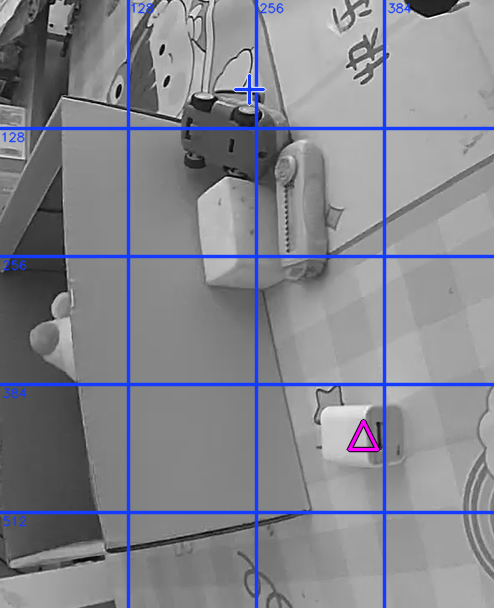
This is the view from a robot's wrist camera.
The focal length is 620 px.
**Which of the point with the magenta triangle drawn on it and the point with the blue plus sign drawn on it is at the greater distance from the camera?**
point with the blue plus sign drawn on it

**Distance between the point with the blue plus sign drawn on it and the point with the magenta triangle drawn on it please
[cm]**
21.4

